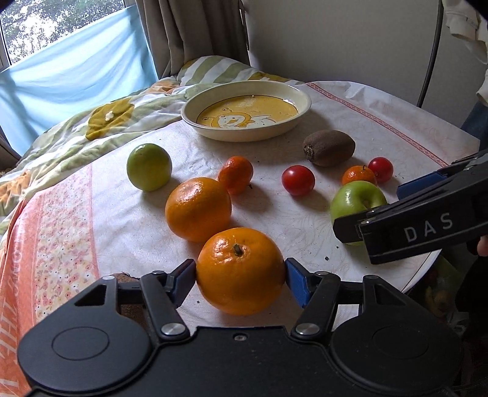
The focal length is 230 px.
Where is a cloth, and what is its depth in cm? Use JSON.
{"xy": [183, 30], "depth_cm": 90.6}
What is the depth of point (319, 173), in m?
0.24
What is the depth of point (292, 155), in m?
0.27
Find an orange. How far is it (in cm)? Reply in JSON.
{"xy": [239, 265], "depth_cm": 12.5}
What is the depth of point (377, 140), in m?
0.28
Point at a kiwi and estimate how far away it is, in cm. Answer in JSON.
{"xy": [328, 148], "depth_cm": 22.8}
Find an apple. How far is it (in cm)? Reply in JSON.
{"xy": [358, 196], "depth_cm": 15.6}
